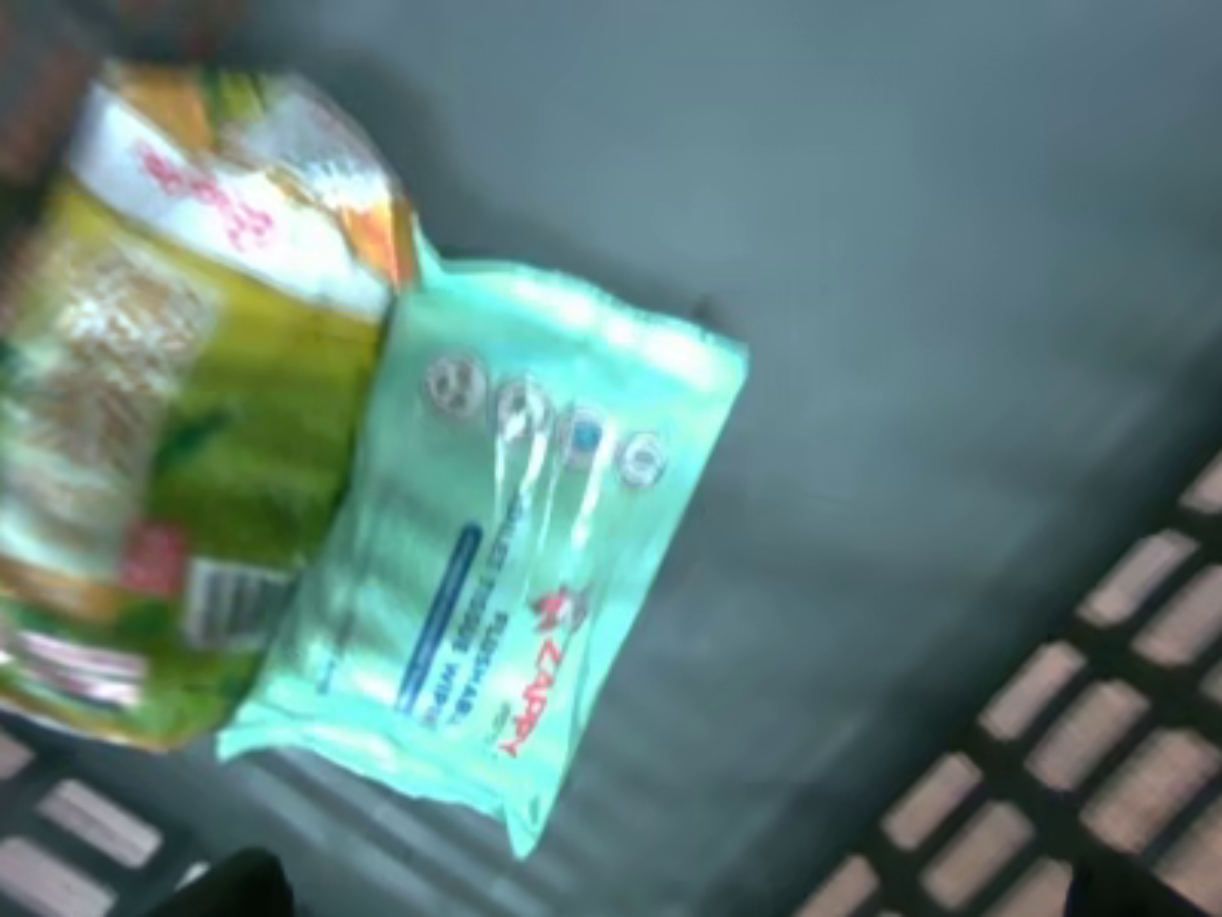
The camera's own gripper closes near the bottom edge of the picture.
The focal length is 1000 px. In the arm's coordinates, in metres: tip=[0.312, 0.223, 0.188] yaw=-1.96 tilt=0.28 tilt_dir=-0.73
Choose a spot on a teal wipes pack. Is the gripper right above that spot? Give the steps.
Teal wipes pack: at (493, 524)
Spot straight below the gripper: (601, 582)
Gap right in the picture ≈ -0.024 m
Gap up in the picture ≈ 0.015 m
Picture right, in the arm's axes = (cos(yaw), sin(yaw)) = (cos(-1.96), sin(-1.96)) = (-0.379, -0.925)
Picture up, in the arm's axes = (-sin(yaw), cos(yaw)) = (0.925, -0.379)
Move = gap right · picture right + gap up · picture up = -0.024 · (-0.379, -0.925) + 0.015 · (0.925, -0.379) = (0.023, 0.017) m
New position = tip + move = (0.312, 0.223) + (0.023, 0.017) = (0.335, 0.240) m
Length of the move = √(0.023² + 0.017²) = 0.029 m
Lined up (within 0.02 m)? 0.029 ≥ 0.02, so no
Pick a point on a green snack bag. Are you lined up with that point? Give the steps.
Green snack bag: at (139, 398)
Spot straight below the gripper: (601, 582)
Gap right in the picture ≈ -0.094 m
Gap up in the picture ≈ 0.044 m
Picture right, in the arm's axes = (cos(yaw), sin(yaw)) = (cos(-1.96), sin(-1.96)) = (-0.379, -0.925)
Picture up, in the arm's axes = (-sin(yaw), cos(yaw)) = (0.925, -0.379)
Move = gap right · picture right + gap up · picture up = -0.094 · (-0.379, -0.925) + 0.044 · (0.925, -0.379) = (0.076, 0.070) m
New position = tip + move = (0.312, 0.223) + (0.076, 0.070) = (0.388, 0.293) m
Length of the move = √(0.076² + 0.070²) = 0.103 m
Lined up (within 0.02 m)? 0.103 ≥ 0.02, so no
